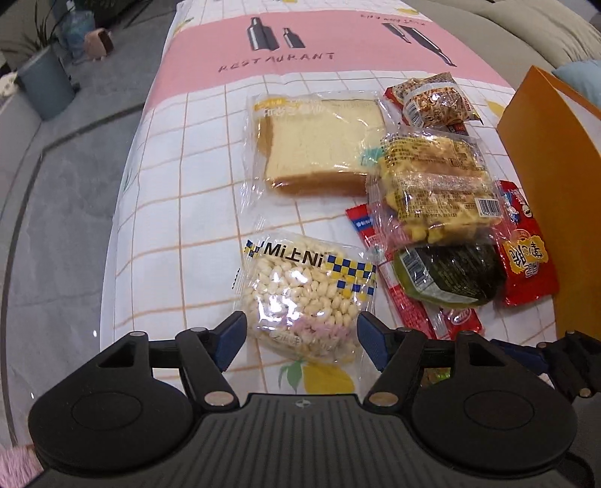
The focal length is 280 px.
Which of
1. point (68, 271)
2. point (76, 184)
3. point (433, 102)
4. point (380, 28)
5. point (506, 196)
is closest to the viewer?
point (506, 196)

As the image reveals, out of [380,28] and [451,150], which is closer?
[451,150]

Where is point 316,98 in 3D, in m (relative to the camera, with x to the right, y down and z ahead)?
(0.014, -0.146, 0.241)

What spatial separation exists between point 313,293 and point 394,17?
653mm

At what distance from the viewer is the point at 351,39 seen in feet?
1.189

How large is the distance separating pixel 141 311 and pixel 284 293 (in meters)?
0.125

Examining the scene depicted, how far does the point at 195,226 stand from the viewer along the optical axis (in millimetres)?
216

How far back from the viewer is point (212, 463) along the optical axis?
39 mm

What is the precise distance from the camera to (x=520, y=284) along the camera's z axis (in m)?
0.175

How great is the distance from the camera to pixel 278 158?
21.3 cm

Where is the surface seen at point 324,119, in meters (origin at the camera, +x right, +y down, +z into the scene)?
(0.020, -0.116, 0.229)

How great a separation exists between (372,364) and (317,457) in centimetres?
14.6

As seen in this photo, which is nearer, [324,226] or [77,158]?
[324,226]

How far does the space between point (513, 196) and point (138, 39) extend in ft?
7.258

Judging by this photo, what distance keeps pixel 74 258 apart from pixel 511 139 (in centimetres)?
101.6

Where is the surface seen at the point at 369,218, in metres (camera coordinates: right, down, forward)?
(0.053, -0.025, 0.216)

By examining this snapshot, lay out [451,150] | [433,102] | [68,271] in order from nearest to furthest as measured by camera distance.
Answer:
[451,150] < [433,102] < [68,271]

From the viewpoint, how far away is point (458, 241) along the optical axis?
0.566 feet

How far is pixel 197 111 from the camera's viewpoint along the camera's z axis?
0.909 ft

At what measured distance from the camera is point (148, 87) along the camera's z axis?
0.957 m

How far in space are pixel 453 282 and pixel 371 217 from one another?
78 mm

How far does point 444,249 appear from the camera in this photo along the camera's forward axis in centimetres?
18.2

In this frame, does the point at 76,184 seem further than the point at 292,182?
Yes
